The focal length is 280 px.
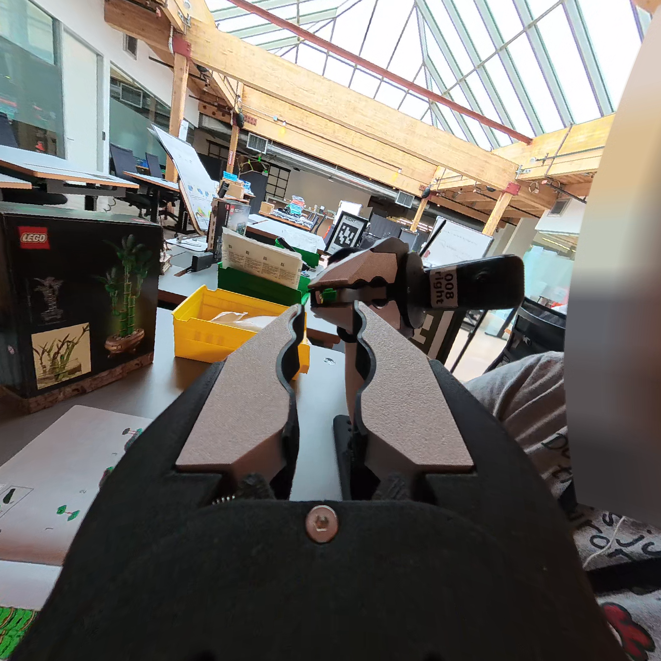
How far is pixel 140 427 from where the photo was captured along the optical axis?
41.0 centimetres

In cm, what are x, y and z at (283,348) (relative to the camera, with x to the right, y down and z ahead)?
(-1.7, 0.7, 10.1)

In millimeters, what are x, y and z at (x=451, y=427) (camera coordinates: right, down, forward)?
(31, 25, 72)

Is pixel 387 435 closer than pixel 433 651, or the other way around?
pixel 433 651

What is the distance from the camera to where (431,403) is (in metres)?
0.079

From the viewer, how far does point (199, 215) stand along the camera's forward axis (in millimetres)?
1254

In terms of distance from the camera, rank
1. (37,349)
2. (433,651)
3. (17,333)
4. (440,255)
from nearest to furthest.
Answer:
(433,651) < (17,333) < (37,349) < (440,255)

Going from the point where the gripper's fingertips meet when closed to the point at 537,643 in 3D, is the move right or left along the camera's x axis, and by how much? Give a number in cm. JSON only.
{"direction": "right", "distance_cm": 2.9}

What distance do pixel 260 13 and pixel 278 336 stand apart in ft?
22.446

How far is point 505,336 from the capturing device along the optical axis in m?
4.651

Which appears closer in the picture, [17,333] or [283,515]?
[283,515]

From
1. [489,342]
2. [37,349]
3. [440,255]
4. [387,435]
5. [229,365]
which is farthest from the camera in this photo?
[489,342]

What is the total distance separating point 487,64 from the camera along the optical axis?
196.47 inches

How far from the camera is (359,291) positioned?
21.8cm

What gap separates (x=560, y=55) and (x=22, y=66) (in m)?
7.710

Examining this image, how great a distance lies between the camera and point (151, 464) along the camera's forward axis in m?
0.064

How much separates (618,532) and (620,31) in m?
6.159

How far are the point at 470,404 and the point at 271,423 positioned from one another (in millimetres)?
56

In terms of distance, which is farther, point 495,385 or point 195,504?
point 495,385

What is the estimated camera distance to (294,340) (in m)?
0.105

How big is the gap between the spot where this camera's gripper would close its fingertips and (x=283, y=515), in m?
0.113

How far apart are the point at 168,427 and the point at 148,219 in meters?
5.056

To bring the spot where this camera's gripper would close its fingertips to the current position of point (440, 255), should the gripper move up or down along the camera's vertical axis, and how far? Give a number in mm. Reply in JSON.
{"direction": "up", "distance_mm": 971}

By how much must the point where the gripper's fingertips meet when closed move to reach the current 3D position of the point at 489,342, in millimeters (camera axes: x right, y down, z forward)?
(2437, 197, 4110)

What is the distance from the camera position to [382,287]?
0.244 meters

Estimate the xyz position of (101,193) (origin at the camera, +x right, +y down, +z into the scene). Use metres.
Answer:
(-1.921, -1.149, 2.329)

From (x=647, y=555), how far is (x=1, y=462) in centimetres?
65.5
